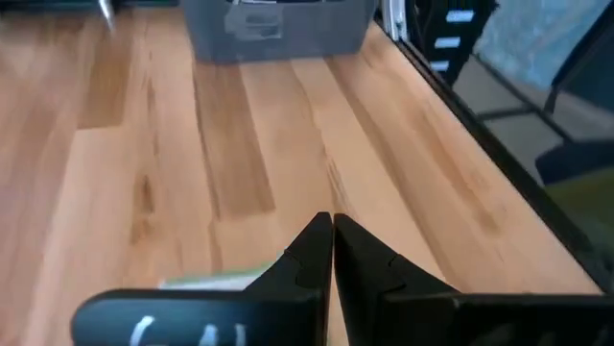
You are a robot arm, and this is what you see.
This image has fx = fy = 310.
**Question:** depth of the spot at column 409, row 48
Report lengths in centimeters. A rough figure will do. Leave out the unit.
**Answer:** 34

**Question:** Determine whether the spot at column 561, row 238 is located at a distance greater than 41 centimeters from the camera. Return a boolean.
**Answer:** False

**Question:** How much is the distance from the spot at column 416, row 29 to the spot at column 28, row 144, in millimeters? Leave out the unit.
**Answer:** 384

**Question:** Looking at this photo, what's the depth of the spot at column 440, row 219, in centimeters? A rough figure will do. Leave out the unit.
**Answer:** 20

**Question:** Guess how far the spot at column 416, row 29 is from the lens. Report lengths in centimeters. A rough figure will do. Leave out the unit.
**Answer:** 36

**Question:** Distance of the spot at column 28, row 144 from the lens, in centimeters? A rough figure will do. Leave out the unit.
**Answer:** 21

